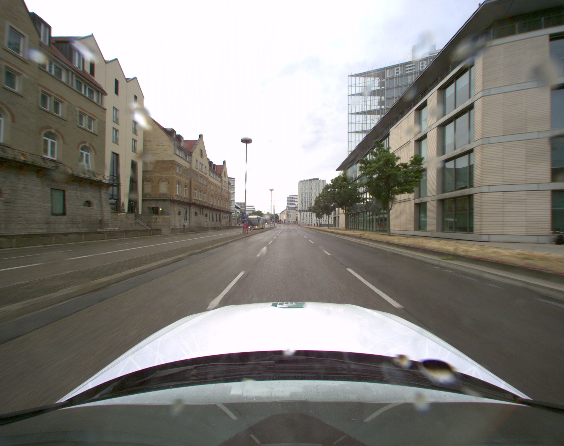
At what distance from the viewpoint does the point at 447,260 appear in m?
7.18

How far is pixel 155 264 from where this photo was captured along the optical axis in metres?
7.49

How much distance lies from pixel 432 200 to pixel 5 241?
33.1 m

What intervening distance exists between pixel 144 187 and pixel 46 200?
2161 cm

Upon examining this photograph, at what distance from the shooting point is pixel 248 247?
1384cm

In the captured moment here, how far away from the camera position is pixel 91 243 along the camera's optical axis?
56.7 feet

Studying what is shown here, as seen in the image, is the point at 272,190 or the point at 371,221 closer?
the point at 371,221

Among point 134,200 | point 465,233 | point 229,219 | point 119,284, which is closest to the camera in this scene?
point 119,284

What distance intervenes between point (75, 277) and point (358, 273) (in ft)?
25.0

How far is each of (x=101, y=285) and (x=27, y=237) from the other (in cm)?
1482

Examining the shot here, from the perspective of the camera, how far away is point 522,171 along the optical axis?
603 inches

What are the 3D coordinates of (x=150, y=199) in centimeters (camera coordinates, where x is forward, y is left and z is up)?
(3815, 2454, 401)

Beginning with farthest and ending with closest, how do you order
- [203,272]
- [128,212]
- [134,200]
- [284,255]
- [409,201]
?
[134,200] → [128,212] → [409,201] → [284,255] → [203,272]

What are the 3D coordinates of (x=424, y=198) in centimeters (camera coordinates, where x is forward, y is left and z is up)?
(2292, -1509, 244)

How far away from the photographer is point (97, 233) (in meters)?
18.5

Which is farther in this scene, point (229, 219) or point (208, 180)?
point (229, 219)

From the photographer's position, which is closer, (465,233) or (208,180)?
(465,233)

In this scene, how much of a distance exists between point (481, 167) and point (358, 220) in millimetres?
29738

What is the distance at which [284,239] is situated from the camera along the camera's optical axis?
72.5 ft

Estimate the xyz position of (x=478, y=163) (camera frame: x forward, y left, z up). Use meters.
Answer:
(16.44, -15.03, 4.51)

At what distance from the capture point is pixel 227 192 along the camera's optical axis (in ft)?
238

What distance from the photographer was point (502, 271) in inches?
218

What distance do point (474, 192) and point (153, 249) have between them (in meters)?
23.9
